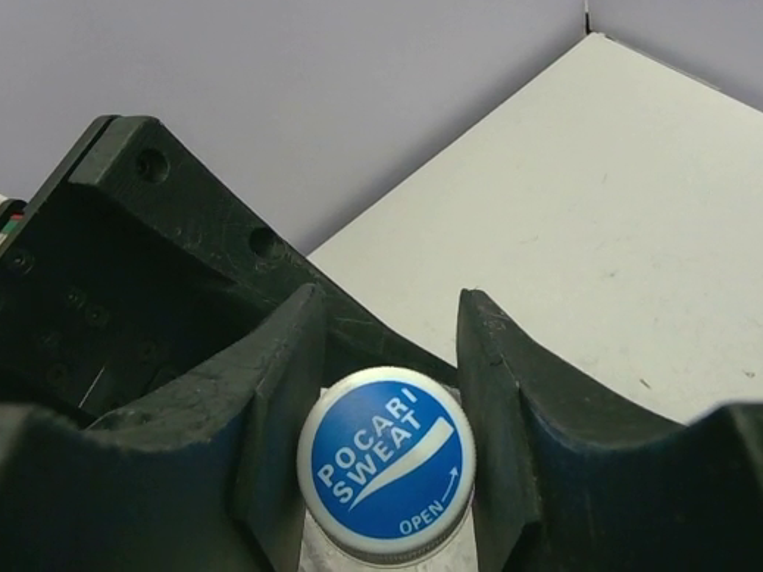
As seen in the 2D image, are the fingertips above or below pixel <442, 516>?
Above
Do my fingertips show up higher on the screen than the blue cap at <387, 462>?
Yes
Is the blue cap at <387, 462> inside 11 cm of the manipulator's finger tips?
Yes
